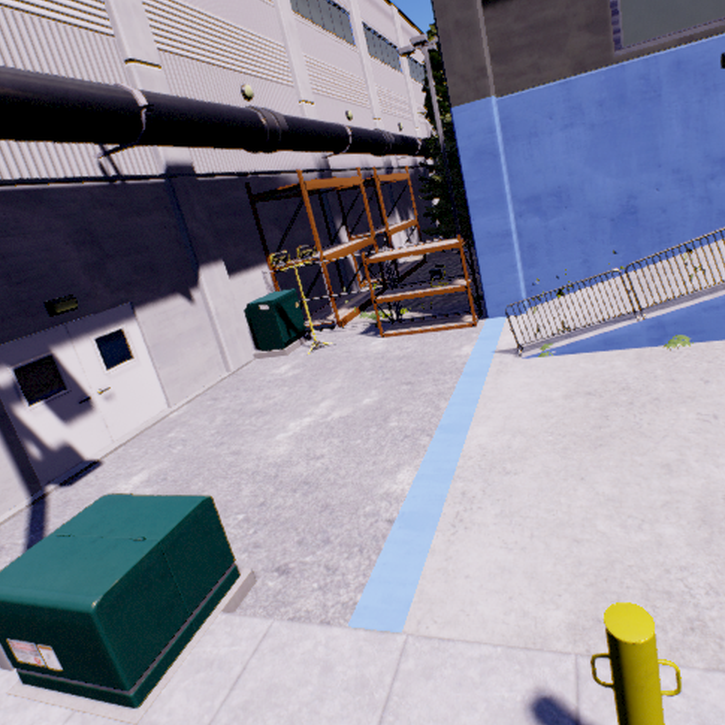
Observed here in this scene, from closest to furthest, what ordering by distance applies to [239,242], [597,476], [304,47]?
1. [597,476]
2. [239,242]
3. [304,47]

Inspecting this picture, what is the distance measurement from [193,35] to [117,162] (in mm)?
5169

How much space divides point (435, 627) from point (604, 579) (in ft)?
4.79

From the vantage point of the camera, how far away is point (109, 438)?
995 centimetres

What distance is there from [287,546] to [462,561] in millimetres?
2040

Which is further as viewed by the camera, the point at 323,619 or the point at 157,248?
the point at 157,248

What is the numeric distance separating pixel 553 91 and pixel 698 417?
7836mm

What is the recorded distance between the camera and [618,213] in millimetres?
10278

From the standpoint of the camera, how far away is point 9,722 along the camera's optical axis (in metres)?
4.25

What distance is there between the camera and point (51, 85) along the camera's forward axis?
7544 millimetres

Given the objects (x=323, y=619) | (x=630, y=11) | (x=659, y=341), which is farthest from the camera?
(x=630, y=11)

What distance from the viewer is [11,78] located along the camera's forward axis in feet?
23.1

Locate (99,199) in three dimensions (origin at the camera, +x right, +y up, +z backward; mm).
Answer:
(-5313, 3360, -9923)

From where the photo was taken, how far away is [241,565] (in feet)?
18.1

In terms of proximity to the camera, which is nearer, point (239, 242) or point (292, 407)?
point (292, 407)

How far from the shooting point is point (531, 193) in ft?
35.4

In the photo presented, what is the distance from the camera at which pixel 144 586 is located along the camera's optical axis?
4.10 metres

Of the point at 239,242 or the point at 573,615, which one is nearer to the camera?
the point at 573,615

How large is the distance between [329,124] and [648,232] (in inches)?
437

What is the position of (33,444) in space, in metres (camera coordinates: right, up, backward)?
(-5.54, -1.34, -8.69)

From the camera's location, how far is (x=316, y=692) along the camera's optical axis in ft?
12.2

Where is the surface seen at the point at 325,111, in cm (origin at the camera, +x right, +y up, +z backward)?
(-151, 1051, -1933)

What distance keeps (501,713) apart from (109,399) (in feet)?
30.0
